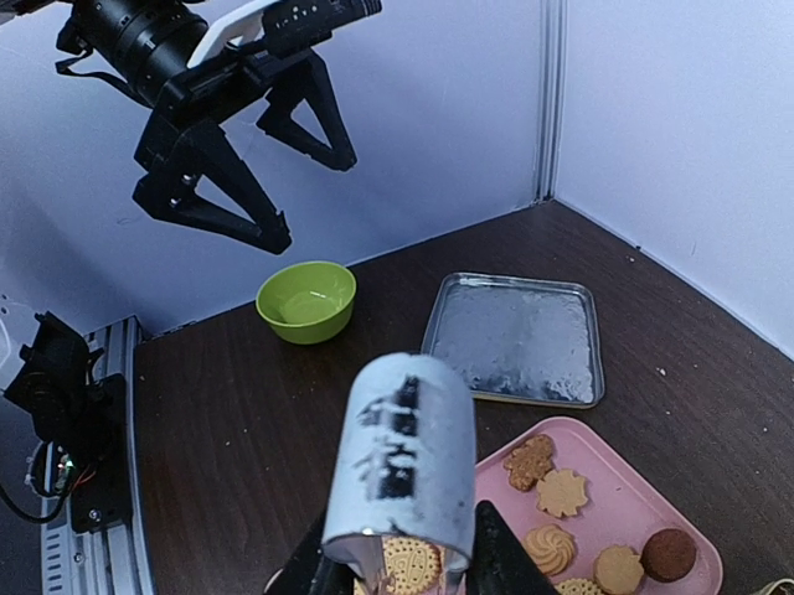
**Question:** If I add a logo on one half, which half keeps it off the silver tray near 519,337, left or right?
**Answer:** Left

**Question:** If the silver tray near 519,337 slid sideways at a constant speed, which way, right or left, would get it out of the photo sooner?
**Answer:** Right

**Question:** Which half of a mirrored copy of this photo contains the part of the pink tray near 627,511, left or right?
**Answer:** Left

